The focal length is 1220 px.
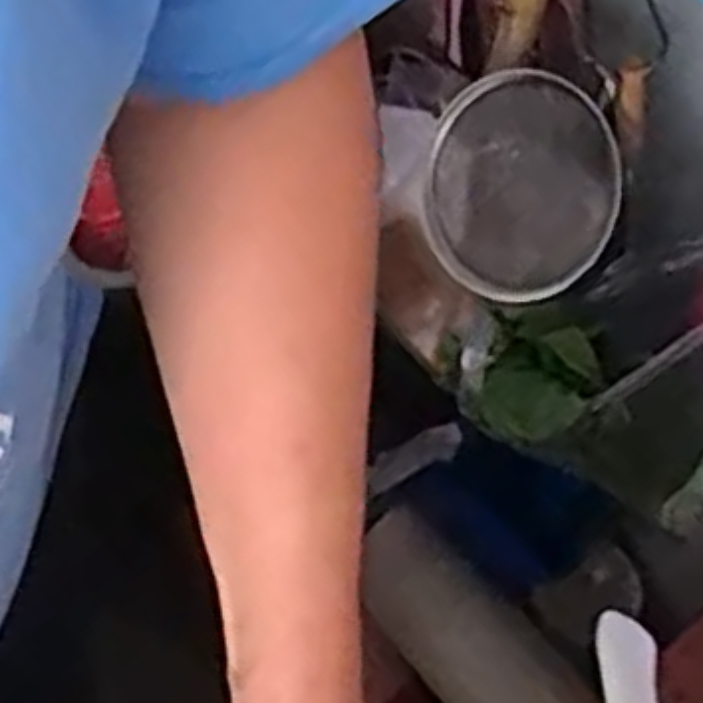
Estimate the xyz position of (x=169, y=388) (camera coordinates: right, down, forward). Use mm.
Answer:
(-66, 13, 448)

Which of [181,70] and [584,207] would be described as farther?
[584,207]

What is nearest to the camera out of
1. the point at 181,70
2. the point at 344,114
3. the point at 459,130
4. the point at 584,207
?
the point at 181,70

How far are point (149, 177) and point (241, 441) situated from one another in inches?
3.81

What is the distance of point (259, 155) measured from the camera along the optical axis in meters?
0.41

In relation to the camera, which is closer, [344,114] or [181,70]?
[181,70]

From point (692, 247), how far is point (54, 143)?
1.787 feet

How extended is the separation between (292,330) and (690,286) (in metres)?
0.44

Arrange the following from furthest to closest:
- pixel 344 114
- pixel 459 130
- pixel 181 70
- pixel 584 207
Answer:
pixel 459 130, pixel 584 207, pixel 344 114, pixel 181 70

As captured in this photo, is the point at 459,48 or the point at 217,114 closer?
the point at 217,114

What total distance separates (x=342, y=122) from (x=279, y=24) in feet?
0.18

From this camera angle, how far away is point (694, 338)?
2.555 ft

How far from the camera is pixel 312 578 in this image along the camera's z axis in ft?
1.37

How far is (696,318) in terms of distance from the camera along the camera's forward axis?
77.9cm

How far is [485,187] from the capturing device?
0.88 m

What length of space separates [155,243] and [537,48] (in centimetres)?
51.4

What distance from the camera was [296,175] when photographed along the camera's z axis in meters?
0.41

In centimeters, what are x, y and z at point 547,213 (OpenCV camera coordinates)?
(13.4, -9.5, 83.2)

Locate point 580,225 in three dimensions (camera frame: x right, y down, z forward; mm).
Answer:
(150, -83, 797)

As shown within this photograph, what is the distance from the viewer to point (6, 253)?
0.964ft

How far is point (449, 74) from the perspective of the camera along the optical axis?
0.91 metres

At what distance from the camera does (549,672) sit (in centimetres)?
112.6

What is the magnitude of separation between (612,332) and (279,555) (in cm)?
47.1
